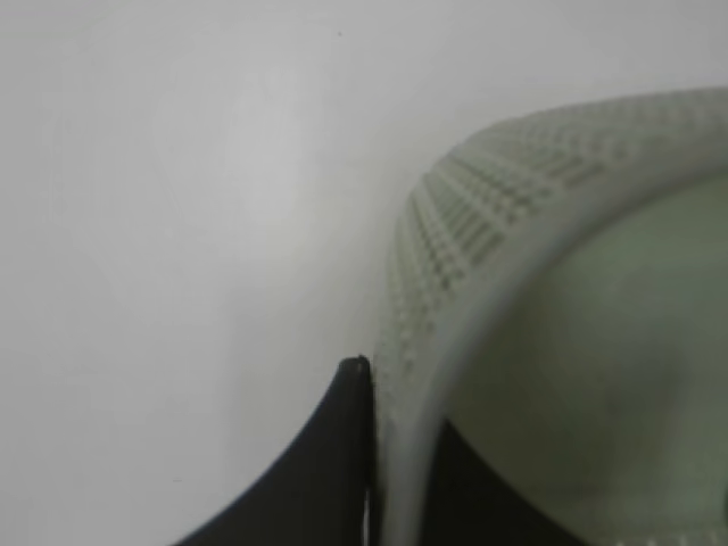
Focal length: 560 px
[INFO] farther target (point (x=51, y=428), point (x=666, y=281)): Point (x=51, y=428)
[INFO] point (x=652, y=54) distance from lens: 0.202 metres
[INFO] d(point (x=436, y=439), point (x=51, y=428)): 0.185 metres
